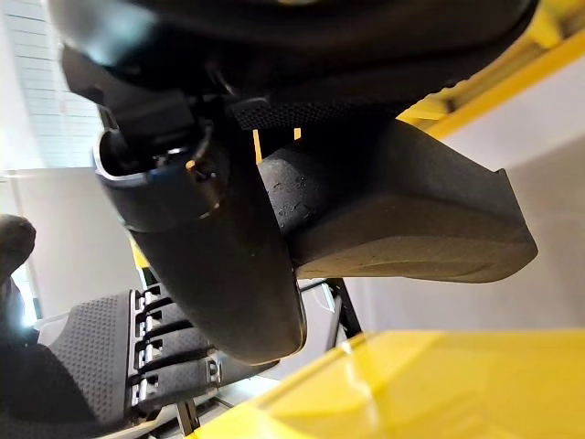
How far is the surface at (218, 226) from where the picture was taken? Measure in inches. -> About 2.6in
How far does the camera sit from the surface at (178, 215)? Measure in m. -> About 0.063m
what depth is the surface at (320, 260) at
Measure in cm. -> About 9.3cm
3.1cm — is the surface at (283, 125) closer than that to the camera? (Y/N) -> N
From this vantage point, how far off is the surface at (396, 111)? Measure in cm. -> About 6.9cm
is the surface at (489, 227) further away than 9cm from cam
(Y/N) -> Y
